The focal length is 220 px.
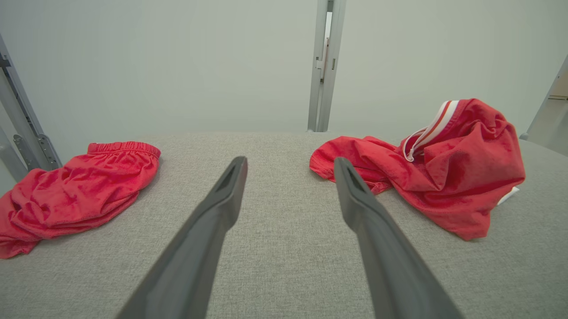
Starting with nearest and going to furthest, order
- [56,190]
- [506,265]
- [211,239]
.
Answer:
[211,239], [506,265], [56,190]

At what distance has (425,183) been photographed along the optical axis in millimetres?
260

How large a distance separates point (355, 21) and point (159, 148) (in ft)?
2.21

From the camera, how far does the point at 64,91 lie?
70.6cm

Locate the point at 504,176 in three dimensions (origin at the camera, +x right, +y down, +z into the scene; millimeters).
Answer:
(250, 27, 233)

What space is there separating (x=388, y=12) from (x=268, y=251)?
0.79m

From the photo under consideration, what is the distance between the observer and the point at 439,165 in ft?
0.80

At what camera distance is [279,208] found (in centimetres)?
27.8

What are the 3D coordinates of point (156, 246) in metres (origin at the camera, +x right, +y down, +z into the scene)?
(-0.137, 0.102, 0.231)

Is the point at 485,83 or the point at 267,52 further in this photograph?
the point at 485,83

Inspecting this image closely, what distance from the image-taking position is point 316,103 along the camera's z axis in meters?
0.81

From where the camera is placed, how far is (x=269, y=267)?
0.704 ft

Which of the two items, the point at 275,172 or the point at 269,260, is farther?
the point at 275,172

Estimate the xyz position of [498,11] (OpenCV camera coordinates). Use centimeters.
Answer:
(73.3, -48.3, 69.0)

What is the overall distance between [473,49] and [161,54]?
107.4 centimetres

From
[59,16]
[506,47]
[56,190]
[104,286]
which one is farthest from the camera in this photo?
[506,47]

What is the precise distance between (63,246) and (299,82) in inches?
27.91

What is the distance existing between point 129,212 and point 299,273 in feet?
0.73

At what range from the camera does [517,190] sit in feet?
1.06

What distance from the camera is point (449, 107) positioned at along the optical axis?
0.25 metres

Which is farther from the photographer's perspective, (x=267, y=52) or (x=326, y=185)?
(x=267, y=52)

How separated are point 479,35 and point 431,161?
0.82m

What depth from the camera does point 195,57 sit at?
2.286 feet
